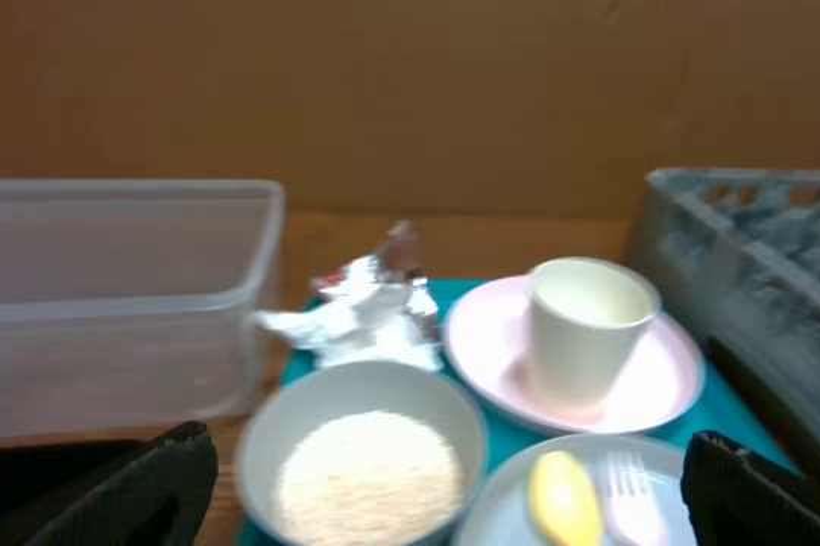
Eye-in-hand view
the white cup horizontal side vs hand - Right
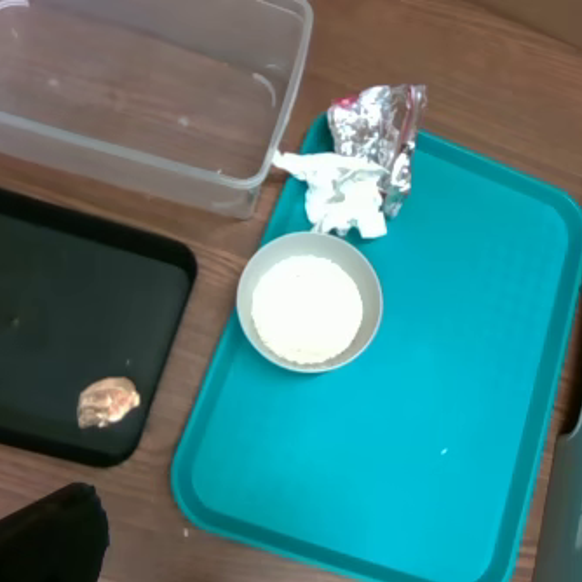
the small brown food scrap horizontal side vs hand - Left
